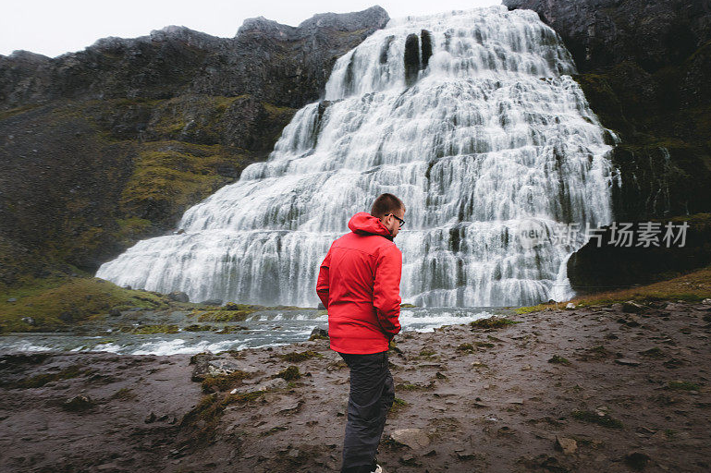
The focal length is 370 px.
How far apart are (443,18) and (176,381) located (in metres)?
62.8

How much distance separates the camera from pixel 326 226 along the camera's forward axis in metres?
28.2

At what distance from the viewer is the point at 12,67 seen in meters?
66.3

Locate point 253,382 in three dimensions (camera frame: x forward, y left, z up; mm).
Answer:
(6283, 1742, -2495)

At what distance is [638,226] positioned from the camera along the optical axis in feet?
54.5

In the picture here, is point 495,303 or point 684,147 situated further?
point 684,147

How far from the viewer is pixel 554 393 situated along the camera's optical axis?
15.2 feet

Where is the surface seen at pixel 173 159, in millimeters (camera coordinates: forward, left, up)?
(46789, 23347, 9904)

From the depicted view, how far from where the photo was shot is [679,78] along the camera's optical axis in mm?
35643

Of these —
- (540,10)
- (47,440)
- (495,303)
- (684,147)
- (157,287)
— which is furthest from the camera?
(540,10)

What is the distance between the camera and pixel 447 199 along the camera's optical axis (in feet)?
84.8

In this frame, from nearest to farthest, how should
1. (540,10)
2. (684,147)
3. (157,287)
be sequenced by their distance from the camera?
(684,147)
(157,287)
(540,10)

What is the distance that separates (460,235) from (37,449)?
69.3 feet

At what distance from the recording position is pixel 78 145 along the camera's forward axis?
149 ft

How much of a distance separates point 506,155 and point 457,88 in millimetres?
13287

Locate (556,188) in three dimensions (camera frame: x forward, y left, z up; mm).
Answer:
(23309, -12761, 3031)

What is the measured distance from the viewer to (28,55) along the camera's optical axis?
228 ft

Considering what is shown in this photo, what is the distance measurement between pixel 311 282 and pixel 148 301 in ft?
34.2

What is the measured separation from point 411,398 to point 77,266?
35.7m

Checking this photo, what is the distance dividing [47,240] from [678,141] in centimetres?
5213

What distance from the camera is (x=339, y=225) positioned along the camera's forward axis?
91.5 feet

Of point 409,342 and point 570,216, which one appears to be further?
point 570,216

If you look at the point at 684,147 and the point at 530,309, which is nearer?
the point at 530,309
